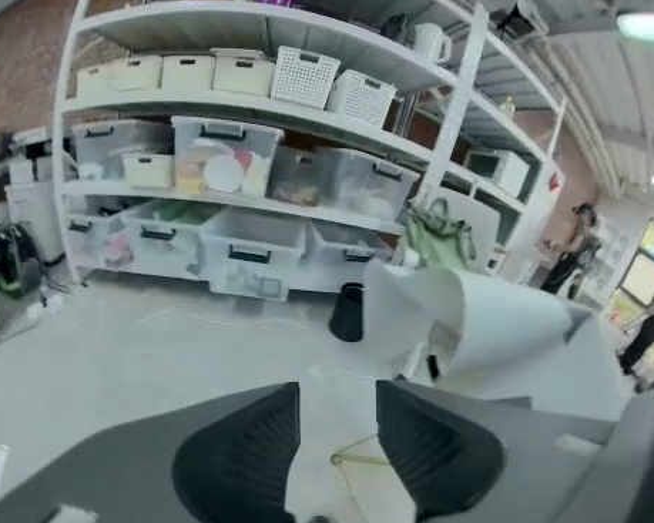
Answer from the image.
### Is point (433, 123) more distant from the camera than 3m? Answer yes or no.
No.

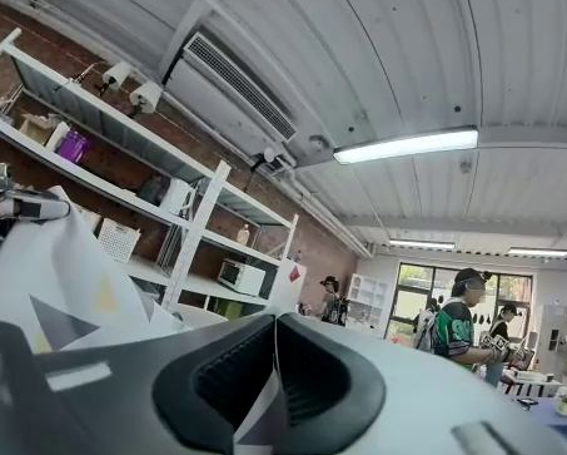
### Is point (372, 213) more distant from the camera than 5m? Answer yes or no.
No.

